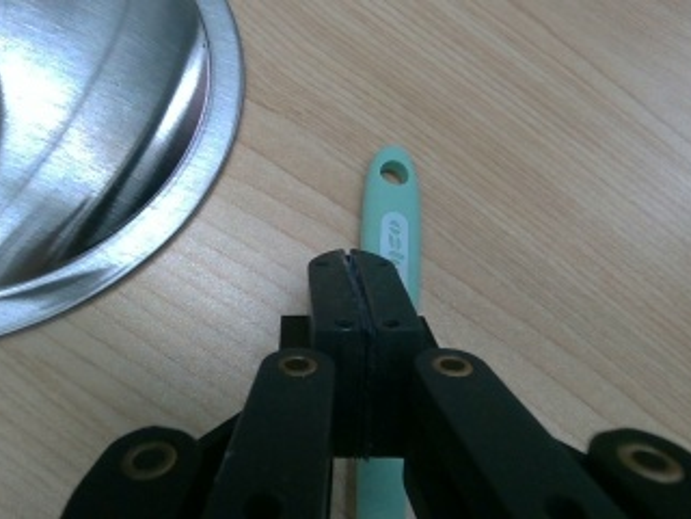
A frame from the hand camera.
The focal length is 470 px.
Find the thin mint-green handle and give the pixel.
(391, 217)

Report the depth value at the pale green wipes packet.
No pale green wipes packet in this image

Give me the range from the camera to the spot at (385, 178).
About 130 mm

